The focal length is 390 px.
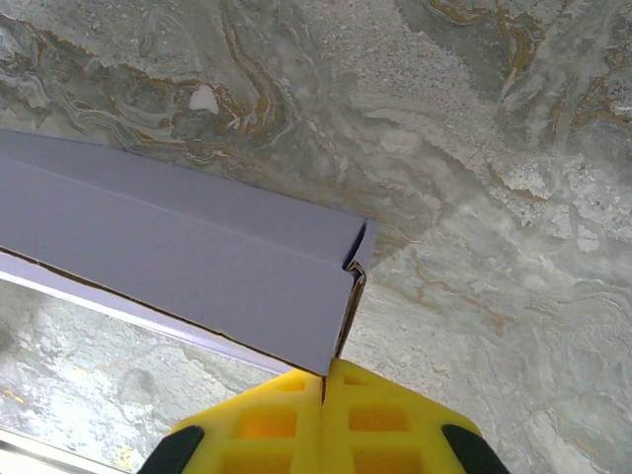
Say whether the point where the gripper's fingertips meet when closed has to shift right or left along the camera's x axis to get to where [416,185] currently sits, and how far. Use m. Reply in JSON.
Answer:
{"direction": "right", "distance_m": 0.061}

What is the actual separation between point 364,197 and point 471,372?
0.434 feet

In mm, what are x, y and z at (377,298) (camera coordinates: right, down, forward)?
(40, 40, 253)

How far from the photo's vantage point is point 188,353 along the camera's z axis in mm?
283

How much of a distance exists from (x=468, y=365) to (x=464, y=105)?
16.3 centimetres

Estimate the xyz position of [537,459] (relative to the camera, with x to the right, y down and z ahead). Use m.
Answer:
(0.141, 0.143, 0.245)

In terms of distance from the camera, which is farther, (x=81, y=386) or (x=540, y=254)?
(x=81, y=386)

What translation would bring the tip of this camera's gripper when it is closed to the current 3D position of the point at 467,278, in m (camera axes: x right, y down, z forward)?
(0.093, -0.009, 0.148)

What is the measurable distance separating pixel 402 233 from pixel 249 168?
0.360ft

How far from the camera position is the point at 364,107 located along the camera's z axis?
24.1 centimetres

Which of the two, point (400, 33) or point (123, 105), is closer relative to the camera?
point (400, 33)

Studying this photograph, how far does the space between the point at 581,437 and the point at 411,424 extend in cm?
24.8

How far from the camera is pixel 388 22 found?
0.233 metres

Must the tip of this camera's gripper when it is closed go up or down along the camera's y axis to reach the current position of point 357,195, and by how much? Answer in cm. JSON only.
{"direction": "up", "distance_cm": 6.3}

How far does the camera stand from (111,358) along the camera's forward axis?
0.971 feet

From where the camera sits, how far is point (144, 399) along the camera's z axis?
0.965 feet

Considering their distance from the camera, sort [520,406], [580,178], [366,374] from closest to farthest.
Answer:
1. [366,374]
2. [580,178]
3. [520,406]

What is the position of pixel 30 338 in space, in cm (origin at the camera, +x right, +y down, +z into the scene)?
(-23.2, 8.1, 30.8)

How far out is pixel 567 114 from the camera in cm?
22.1

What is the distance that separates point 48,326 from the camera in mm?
303

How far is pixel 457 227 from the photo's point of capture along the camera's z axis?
0.239 m

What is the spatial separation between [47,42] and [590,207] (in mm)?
380

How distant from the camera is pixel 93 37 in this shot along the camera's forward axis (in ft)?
0.885

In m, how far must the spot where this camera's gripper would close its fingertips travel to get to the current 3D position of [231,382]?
0.208

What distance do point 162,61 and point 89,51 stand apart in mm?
58

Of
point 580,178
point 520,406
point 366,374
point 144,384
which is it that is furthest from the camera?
point 144,384

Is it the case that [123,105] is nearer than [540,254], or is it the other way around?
[540,254]
